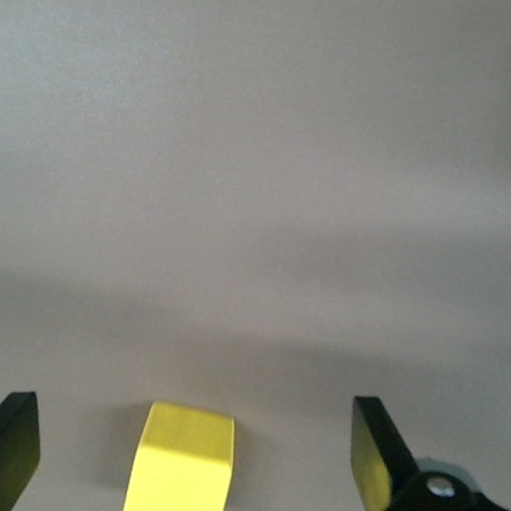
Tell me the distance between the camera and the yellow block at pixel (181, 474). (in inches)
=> 10.5
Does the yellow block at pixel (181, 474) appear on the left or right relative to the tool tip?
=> left
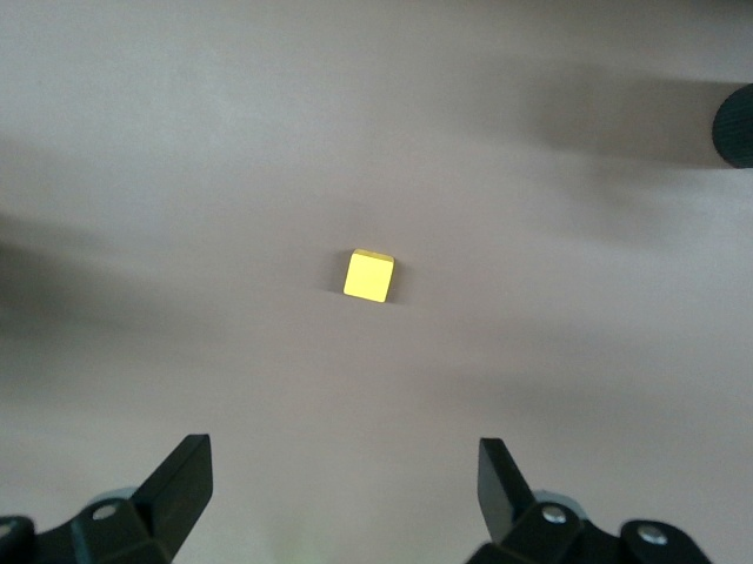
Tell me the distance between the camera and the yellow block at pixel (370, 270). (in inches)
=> 20.7
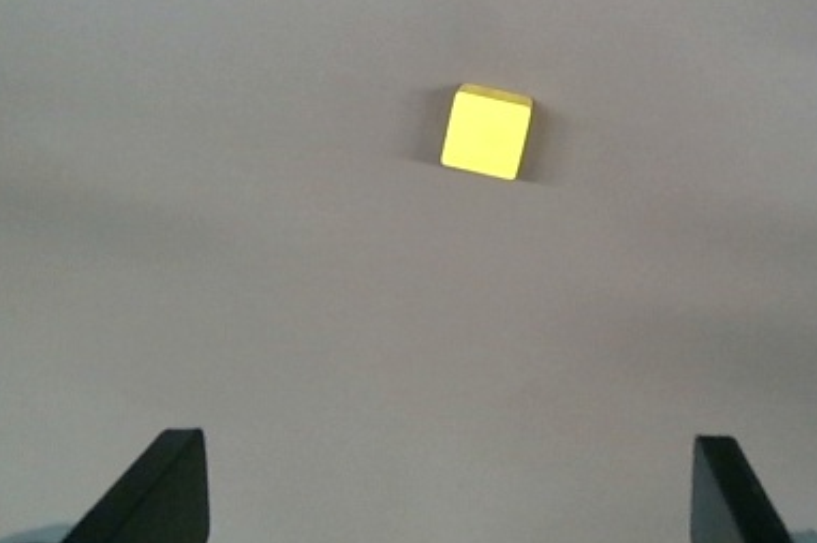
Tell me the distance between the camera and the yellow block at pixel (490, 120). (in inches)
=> 20.7
